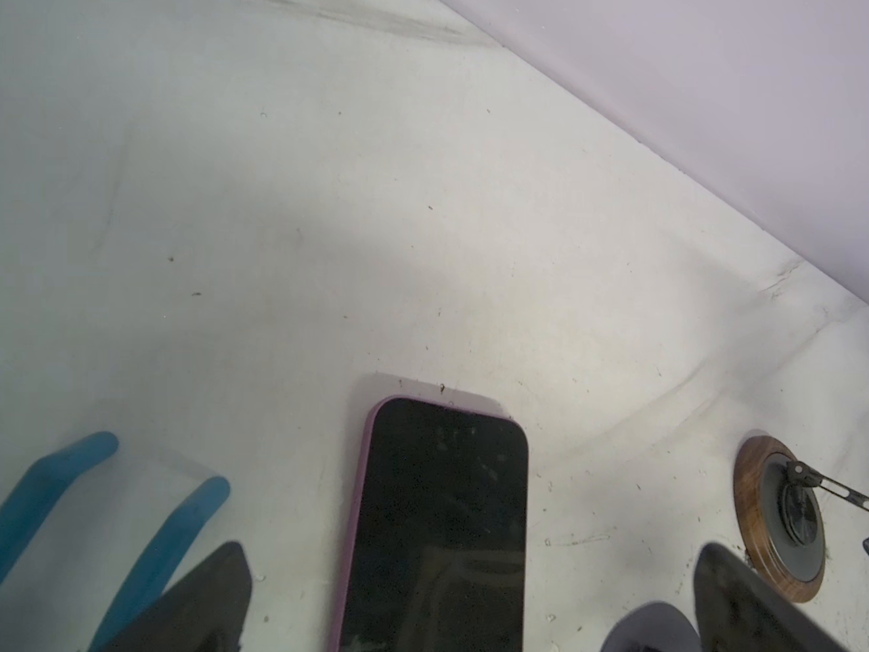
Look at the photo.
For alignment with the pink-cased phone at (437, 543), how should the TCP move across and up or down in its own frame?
Move 14 mm left and 53 mm down.
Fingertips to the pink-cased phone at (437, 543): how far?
Looks like 71 mm.
